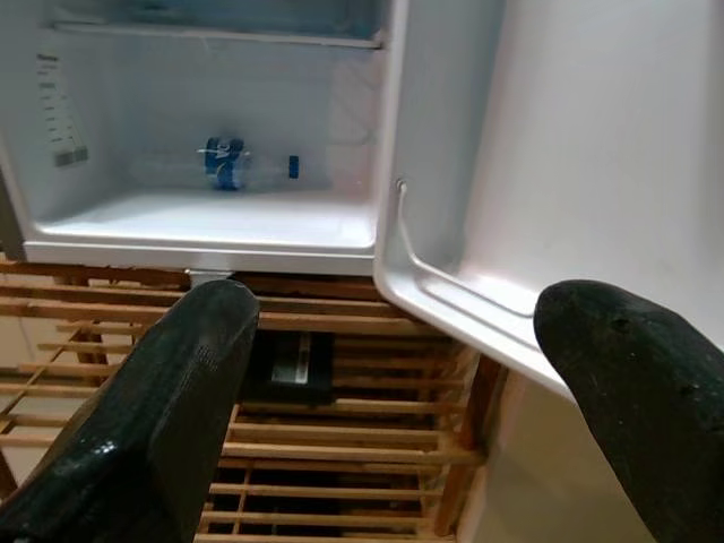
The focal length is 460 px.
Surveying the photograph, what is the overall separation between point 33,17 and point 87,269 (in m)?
0.249

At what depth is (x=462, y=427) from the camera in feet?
1.816

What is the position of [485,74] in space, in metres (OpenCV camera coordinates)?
(0.079, -0.121, 0.288)

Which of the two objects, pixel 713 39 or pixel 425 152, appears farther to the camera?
pixel 425 152

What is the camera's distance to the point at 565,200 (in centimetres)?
26.9

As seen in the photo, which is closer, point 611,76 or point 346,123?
point 611,76

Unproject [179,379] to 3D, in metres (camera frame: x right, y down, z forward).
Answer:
(-0.025, 0.016, 0.063)

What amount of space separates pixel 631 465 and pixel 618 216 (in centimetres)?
20.7

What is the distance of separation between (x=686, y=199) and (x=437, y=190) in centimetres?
14.7

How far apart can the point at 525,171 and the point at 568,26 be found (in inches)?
3.21

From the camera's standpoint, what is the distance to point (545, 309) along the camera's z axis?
3.82 inches

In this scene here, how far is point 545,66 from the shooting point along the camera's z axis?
260mm

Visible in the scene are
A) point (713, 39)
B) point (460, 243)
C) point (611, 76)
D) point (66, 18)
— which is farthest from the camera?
point (66, 18)

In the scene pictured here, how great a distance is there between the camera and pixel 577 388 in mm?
88

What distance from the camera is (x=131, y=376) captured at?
63 millimetres

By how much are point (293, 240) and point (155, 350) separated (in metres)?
0.413

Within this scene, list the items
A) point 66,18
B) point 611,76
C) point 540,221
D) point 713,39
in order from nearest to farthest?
1. point 713,39
2. point 611,76
3. point 540,221
4. point 66,18

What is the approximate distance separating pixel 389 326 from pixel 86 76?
17.67 inches

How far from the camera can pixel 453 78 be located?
0.947 feet

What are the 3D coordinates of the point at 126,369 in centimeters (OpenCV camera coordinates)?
(-3.3, 1.5, 6.4)

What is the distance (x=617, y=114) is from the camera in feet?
0.780

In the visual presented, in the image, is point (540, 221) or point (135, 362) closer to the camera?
point (135, 362)

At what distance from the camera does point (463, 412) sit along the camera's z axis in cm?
54.7
